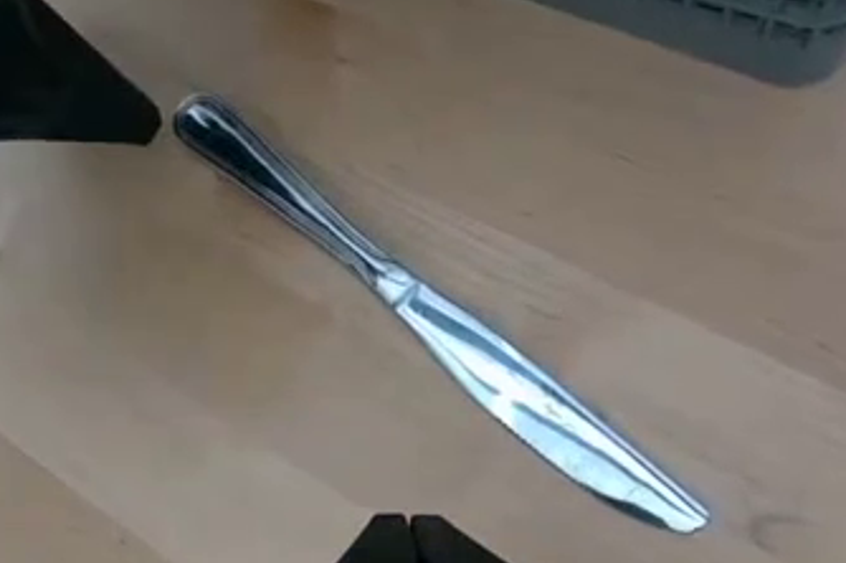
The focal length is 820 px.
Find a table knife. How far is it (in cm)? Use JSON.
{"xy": [404, 295], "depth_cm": 25.8}
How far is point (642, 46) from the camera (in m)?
0.251
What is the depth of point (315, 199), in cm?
27.3
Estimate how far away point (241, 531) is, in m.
0.258
